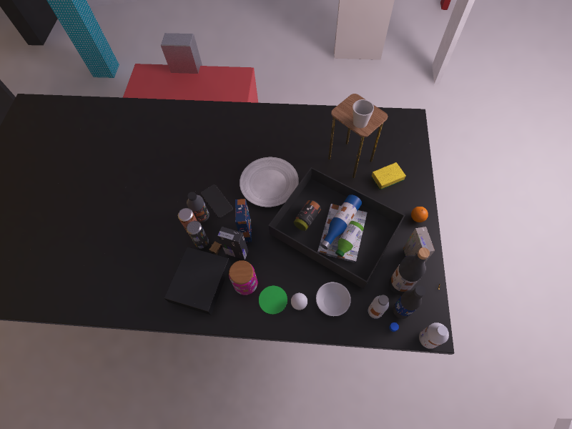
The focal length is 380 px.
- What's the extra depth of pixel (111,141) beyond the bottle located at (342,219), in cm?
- 30 cm.
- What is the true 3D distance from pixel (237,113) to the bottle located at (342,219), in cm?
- 73 cm.
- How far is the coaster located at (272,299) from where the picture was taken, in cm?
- 134 cm.
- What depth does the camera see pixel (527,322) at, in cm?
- 201 cm.
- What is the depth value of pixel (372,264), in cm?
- 139 cm.
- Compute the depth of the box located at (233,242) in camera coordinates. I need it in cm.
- 129 cm.
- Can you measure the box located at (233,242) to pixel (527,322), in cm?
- 168 cm.
